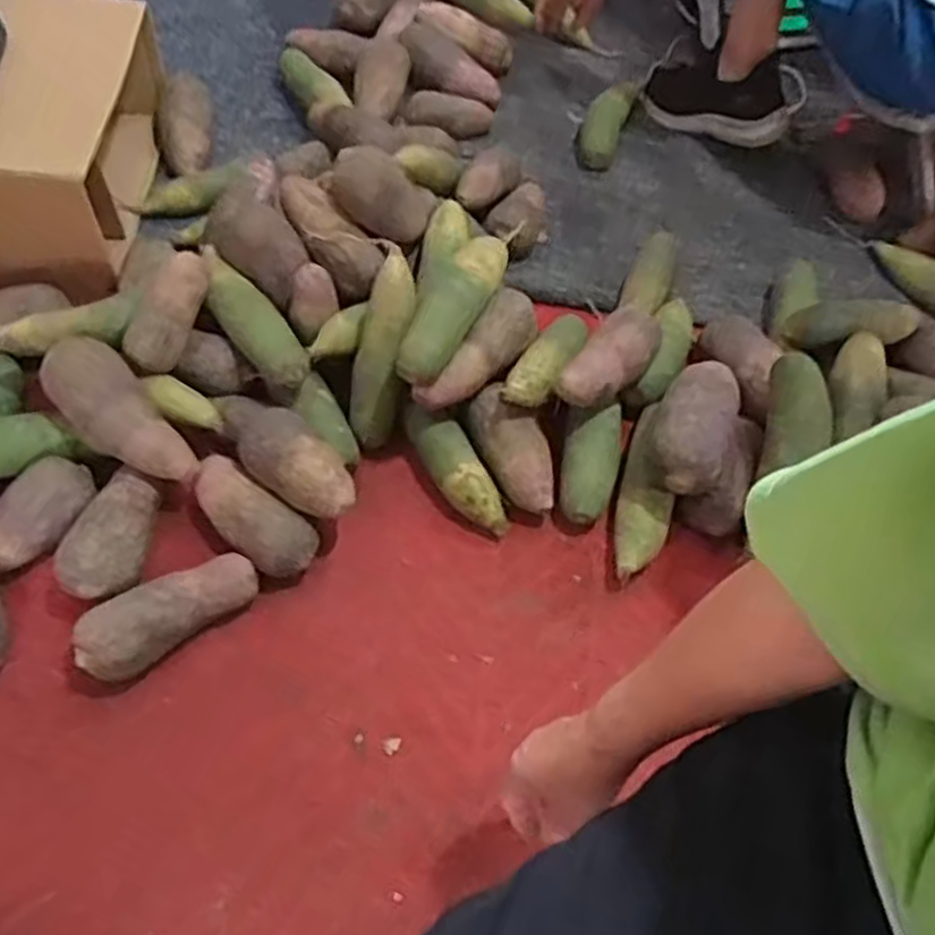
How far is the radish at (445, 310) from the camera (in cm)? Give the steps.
Edges: (495, 236), (402, 379)
True size ~ 17.2 cm
Size in pixels = sqrt((495 - 402)**2 + (379 - 236)**2) = 171 px
Focal length ~ 790 px
Distance = focal length * true size / size in pixels = 790 * 17.2 / 171 = 79.5 cm
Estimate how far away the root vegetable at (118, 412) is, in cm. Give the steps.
Edges: (74, 337), (189, 486)
True size ~ 18.6 cm
Size in pixels = sqrt((189 - 74)**2 + (486 - 337)**2) = 188 px
Distance = focal length * true size / size in pixels = 790 * 18.6 / 188 = 78.2 cm
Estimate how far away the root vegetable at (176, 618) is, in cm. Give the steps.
Edges: (74, 662), (256, 571)
True size ~ 18.7 cm
Size in pixels = sqrt((256 - 74)**2 + (662 - 571)**2) = 203 px
Distance = focal length * true size / size in pixels = 790 * 18.7 / 203 = 72.8 cm
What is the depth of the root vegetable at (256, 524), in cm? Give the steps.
Edges: (196, 476), (308, 566)
True size ~ 14.1 cm
Size in pixels = sqrt((308 - 196)**2 + (566 - 476)**2) = 144 px
Distance = focal length * true size / size in pixels = 790 * 14.1 / 144 = 77.4 cm
